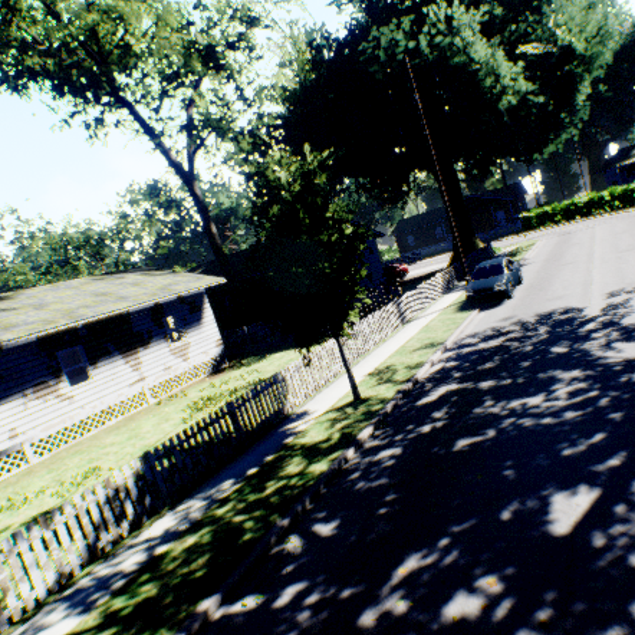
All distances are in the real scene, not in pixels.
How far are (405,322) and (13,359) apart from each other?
51.0ft

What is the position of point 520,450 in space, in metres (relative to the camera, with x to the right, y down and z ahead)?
(3.46, 2.24, 7.60)

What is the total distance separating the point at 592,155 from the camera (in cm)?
7409

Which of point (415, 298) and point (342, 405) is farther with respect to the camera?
point (415, 298)

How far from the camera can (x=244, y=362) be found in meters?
25.2

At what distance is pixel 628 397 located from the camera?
8.00m

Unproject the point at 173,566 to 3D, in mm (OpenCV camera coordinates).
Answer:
(-2228, 3920, 7778)

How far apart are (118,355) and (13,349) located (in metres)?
3.96

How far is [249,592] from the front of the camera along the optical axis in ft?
21.9

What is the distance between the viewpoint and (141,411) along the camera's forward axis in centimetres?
2127

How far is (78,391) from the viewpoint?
64.1 ft

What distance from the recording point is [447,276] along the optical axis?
1076 inches

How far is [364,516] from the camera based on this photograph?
24.3 feet

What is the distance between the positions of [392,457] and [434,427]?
1.25 meters

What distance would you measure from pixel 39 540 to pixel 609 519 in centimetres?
873

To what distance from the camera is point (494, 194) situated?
66681mm

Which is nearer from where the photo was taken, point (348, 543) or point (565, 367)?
point (348, 543)

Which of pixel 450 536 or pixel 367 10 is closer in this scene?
pixel 450 536

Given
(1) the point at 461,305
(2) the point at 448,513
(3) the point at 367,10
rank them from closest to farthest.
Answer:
1. (2) the point at 448,513
2. (1) the point at 461,305
3. (3) the point at 367,10

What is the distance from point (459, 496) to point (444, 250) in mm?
63269

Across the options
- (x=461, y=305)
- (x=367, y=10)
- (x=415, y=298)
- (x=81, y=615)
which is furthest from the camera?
(x=367, y=10)

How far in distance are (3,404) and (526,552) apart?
18.0 meters

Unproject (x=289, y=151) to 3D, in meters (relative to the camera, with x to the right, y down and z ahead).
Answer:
(-0.66, -4.21, 11.50)
